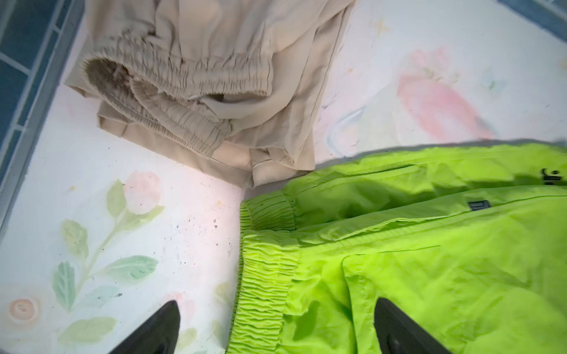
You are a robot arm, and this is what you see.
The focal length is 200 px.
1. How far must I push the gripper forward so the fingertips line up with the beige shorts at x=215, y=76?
15 centimetres.
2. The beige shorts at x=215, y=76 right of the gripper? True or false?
False.
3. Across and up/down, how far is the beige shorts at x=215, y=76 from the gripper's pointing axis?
Left: 6 centimetres, up: 9 centimetres.
